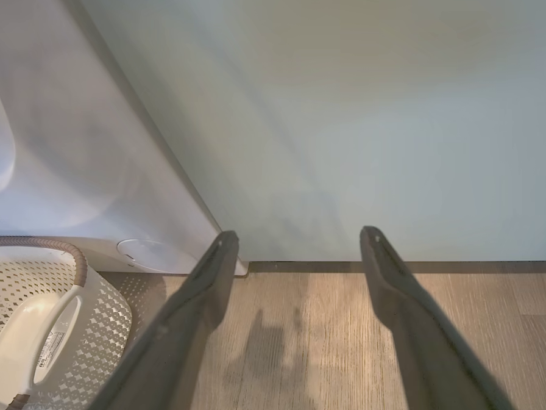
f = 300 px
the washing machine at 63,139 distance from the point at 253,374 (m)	0.35
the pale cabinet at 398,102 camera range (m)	0.17
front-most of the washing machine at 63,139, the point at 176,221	washing machine at 63,139
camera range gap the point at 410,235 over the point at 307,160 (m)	0.08
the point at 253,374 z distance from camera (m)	0.40
